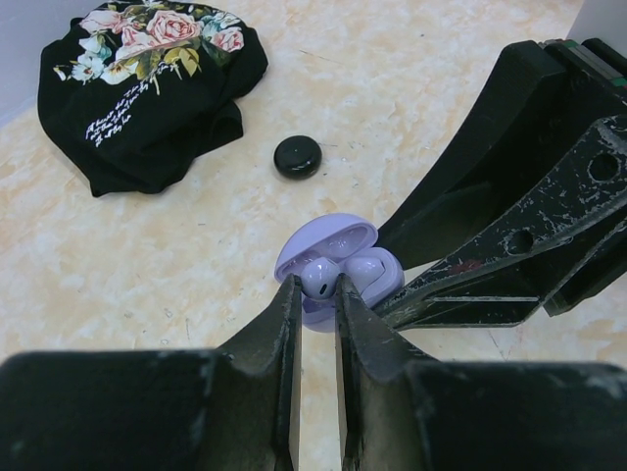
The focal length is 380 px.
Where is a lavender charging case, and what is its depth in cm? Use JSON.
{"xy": [338, 235], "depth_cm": 15.6}
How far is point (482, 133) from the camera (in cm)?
14.0
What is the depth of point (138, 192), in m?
0.408
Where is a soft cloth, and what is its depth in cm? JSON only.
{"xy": [140, 83], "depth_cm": 37.7}
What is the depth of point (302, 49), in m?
0.487
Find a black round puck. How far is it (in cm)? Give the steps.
Pixel: (299, 152)
Opposite edges: (274, 157), (320, 157)
Size in the image = 320 - 274 = 46 px
True size: about 4.6 cm
Depth = focal length * true size / size in the image = 380 * 4.6 / 46 = 38.0 cm
